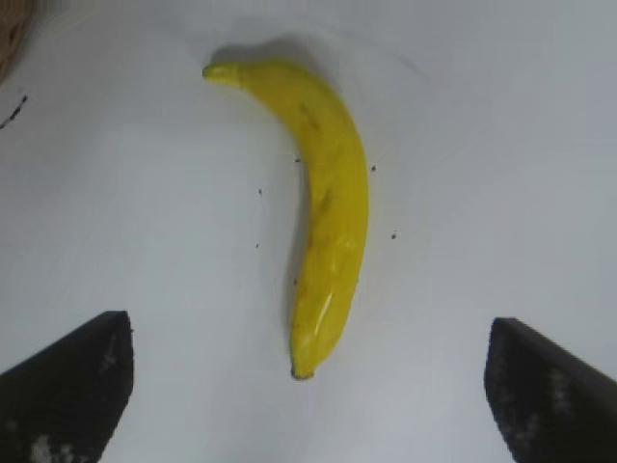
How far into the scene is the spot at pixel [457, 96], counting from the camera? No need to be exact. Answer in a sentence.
From the viewpoint of this photo, the spot at pixel [457, 96] is 12 in away.
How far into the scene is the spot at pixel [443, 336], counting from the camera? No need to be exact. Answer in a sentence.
From the viewpoint of this photo, the spot at pixel [443, 336] is 13 in away.
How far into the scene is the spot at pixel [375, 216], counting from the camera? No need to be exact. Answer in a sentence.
From the viewpoint of this photo, the spot at pixel [375, 216] is 12 in away.
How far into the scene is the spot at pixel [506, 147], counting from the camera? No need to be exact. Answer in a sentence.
From the viewpoint of this photo, the spot at pixel [506, 147] is 13 in away.
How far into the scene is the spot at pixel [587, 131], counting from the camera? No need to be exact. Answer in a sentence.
From the viewpoint of this photo, the spot at pixel [587, 131] is 13 in away.
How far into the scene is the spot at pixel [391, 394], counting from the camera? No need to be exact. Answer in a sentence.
From the viewpoint of this photo, the spot at pixel [391, 394] is 13 in away.
